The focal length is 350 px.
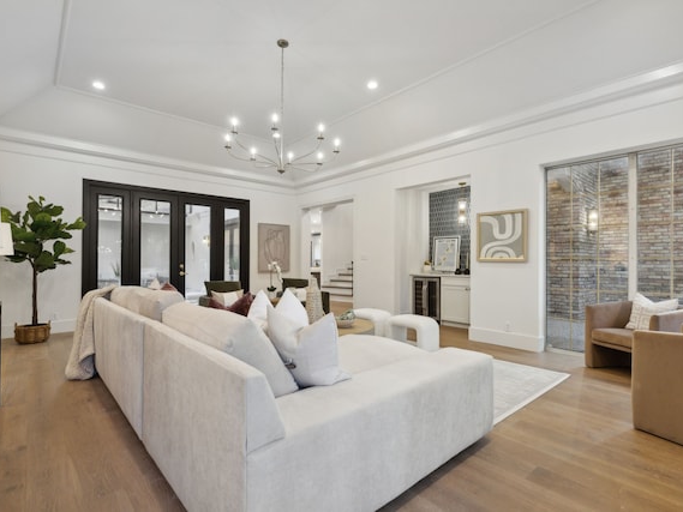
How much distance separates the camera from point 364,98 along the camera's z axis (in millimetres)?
5175

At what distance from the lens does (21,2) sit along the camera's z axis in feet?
9.57

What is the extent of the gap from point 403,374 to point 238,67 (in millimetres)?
4232

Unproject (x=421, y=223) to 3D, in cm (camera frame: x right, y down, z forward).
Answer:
(150, -60, 659)

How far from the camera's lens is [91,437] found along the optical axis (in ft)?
7.29

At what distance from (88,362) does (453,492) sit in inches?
129

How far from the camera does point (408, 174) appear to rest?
5.90 metres

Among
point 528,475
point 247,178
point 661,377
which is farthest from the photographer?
point 247,178

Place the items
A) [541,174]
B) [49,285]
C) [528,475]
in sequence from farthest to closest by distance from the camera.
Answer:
[49,285]
[541,174]
[528,475]

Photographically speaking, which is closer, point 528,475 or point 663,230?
point 528,475

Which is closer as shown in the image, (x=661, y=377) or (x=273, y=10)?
(x=661, y=377)

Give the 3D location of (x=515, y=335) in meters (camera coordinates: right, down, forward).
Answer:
(2.22, 1.01, 4.52)

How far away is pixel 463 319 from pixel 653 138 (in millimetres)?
3429

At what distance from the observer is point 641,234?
3828 mm

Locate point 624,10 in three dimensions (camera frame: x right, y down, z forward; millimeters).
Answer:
(2503, -2174, 3130)

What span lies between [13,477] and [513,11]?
16.2 feet

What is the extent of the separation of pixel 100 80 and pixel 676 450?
6.62 meters

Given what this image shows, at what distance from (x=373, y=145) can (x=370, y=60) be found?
197cm

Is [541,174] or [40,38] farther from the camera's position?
[541,174]

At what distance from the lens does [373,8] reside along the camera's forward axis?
10.9ft

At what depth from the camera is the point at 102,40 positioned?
3782 mm

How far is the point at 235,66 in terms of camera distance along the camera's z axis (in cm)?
435

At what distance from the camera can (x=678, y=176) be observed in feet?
11.8
